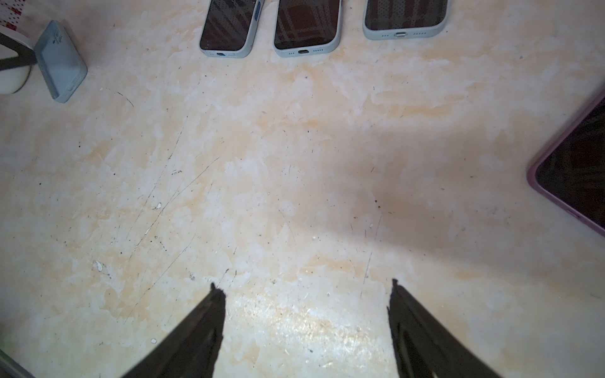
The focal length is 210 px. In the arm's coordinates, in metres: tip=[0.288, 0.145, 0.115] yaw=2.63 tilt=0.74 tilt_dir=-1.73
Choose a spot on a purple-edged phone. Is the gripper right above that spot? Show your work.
Purple-edged phone: at (555, 176)
Spot straight below the gripper: (338, 269)
Error right in the image ≈ 0.159 m
Error up in the image ≈ 0.065 m
Image right, in the arm's axes = (cos(yaw), sin(yaw)) = (cos(2.63), sin(2.63)) = (-0.872, 0.490)
Image up, in the arm's axes = (-sin(yaw), cos(yaw)) = (-0.490, -0.872)
Move = error right × image right + error up × image up = 0.159 × (-0.872, 0.490) + 0.065 × (-0.490, -0.872) = (-0.170, 0.021) m
Goal = tip + move = (0.288, 0.145) + (-0.170, 0.021) = (0.118, 0.166) m
Distance to move = √((-0.170)² + 0.021²) = 0.171 m
Lined up (within 0.02 m)? 0.171 ≥ 0.02, so no
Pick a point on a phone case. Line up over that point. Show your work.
Phone case: at (414, 32)
Spot straight below the gripper: (338, 269)
Error right in the image ≈ 0.080 m
Error up in the image ≈ 0.195 m
Image right, in the arm's axes = (cos(yaw), sin(yaw)) = (cos(2.63), sin(2.63)) = (-0.872, 0.490)
Image up, in the arm's axes = (-sin(yaw), cos(yaw)) = (-0.490, -0.872)
Move = error right × image right + error up × image up = 0.080 × (-0.872, 0.490) + 0.195 × (-0.490, -0.872) = (-0.165, -0.131) m
Goal = tip + move = (0.288, 0.145) + (-0.165, -0.131) = (0.123, 0.014) m
Distance to move = √((-0.165)² + (-0.131)²) = 0.211 m
Lined up already (within 0.02 m)? 0.211 ≥ 0.02, so no
